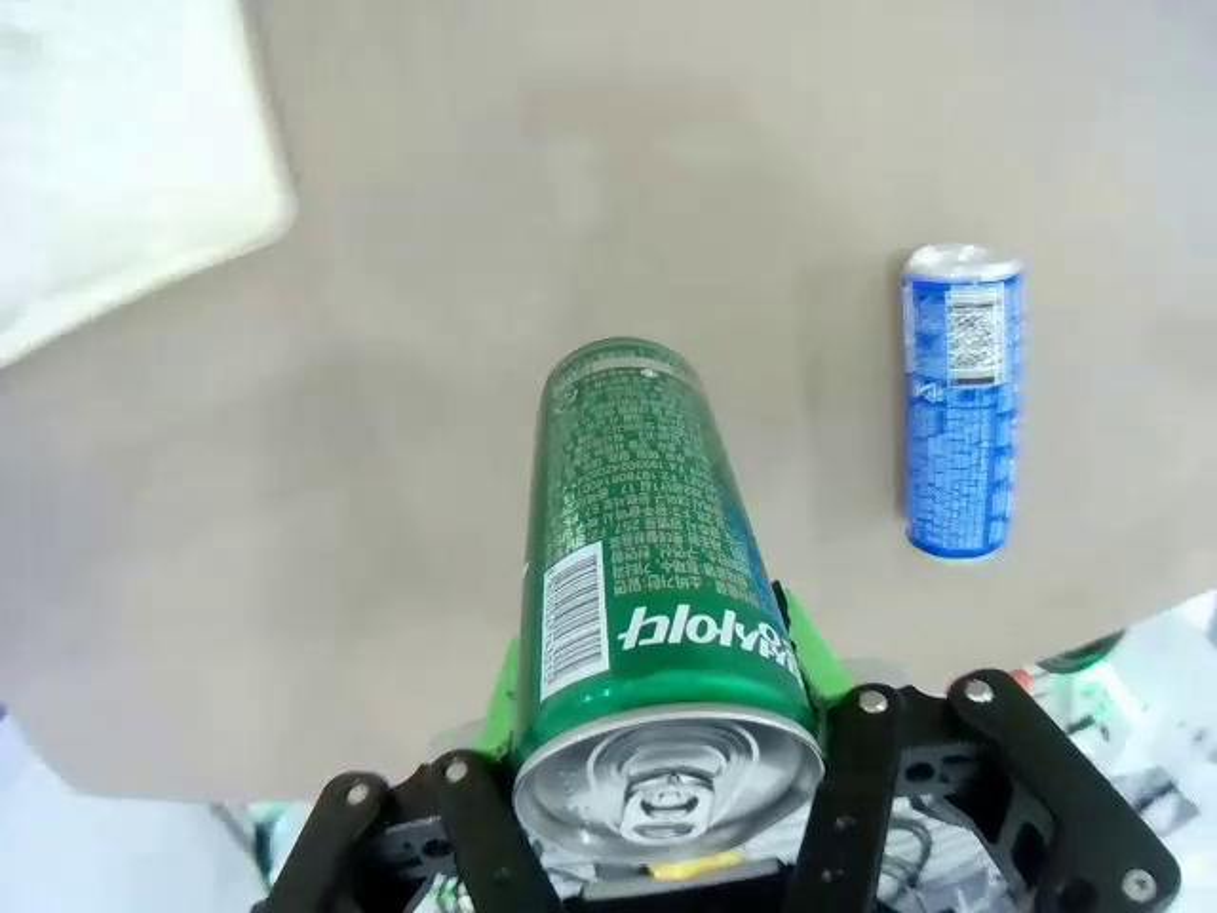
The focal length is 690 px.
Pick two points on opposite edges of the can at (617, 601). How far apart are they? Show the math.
Physical span ≈ 4.5 cm
Endpoints: (523, 601), (774, 601)
Apparent span = 774 - 523 = 251 px
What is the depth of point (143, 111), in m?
0.223
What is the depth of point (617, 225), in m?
0.264
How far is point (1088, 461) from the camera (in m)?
0.321
